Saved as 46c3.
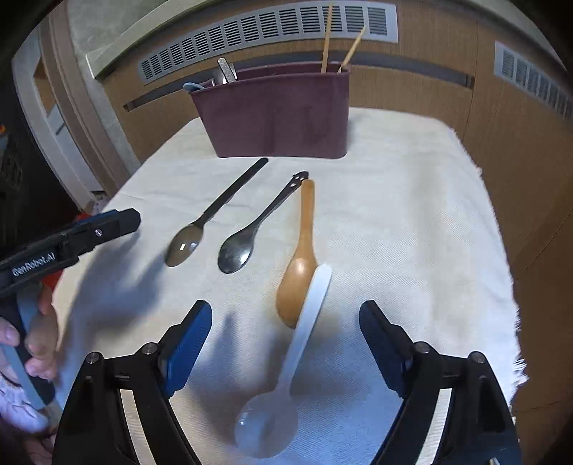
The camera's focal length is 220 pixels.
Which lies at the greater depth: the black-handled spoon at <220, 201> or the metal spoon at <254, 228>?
the black-handled spoon

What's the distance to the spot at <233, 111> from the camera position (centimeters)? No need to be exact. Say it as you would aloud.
twenty-one centimetres

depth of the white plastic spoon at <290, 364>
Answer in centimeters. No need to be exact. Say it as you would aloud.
twelve centimetres

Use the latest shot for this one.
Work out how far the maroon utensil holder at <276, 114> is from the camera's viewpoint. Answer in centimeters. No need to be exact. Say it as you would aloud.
twenty-one centimetres

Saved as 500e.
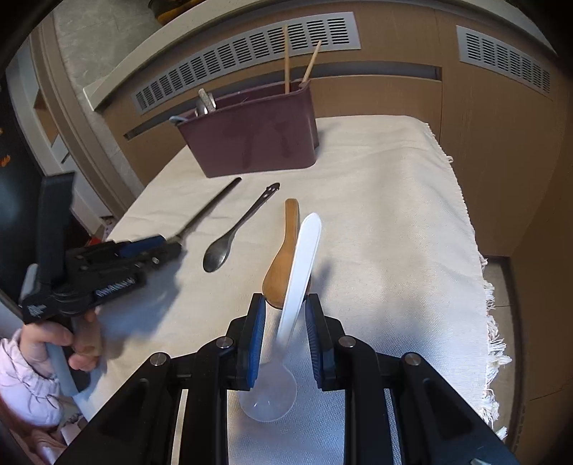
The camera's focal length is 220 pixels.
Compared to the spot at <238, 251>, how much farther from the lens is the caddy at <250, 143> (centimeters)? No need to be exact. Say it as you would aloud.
five centimetres

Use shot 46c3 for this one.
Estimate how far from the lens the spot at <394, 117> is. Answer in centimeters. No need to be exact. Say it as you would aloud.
twenty-nine centimetres

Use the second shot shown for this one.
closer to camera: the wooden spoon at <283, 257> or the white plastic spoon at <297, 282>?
the white plastic spoon

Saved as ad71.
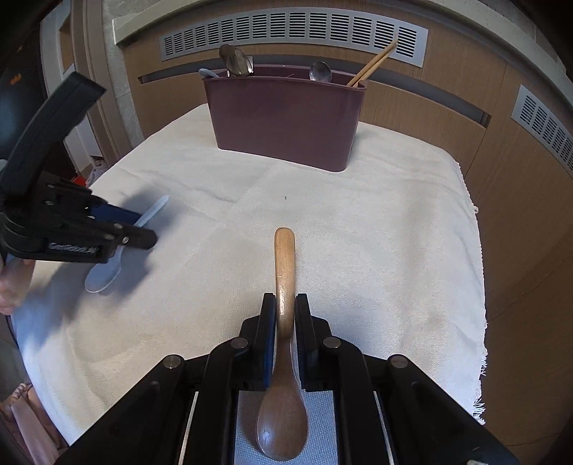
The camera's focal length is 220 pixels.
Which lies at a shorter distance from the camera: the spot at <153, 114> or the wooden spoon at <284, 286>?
the wooden spoon at <284, 286>

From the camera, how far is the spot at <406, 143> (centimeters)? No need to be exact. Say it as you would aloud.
thirty centimetres

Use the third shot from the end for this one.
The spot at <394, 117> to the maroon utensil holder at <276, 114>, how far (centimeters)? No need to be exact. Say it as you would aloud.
twenty-two centimetres

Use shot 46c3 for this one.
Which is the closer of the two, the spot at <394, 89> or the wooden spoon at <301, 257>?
the wooden spoon at <301, 257>

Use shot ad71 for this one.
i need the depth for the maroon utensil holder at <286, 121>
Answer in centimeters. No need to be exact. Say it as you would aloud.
twenty-one centimetres

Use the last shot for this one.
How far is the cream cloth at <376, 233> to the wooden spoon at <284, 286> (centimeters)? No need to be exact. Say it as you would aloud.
eleven centimetres

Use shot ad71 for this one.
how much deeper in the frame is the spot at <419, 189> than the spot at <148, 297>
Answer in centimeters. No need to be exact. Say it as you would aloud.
eight centimetres

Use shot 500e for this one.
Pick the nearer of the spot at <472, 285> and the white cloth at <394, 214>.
the spot at <472, 285>

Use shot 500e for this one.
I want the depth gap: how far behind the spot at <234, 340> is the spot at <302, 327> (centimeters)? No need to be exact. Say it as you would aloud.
seven centimetres

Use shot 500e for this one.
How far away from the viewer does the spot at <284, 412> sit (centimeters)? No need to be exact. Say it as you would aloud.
ten centimetres

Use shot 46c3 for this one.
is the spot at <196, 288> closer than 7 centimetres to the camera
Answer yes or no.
no

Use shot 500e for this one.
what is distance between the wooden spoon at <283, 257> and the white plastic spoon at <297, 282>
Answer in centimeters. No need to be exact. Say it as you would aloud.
five centimetres

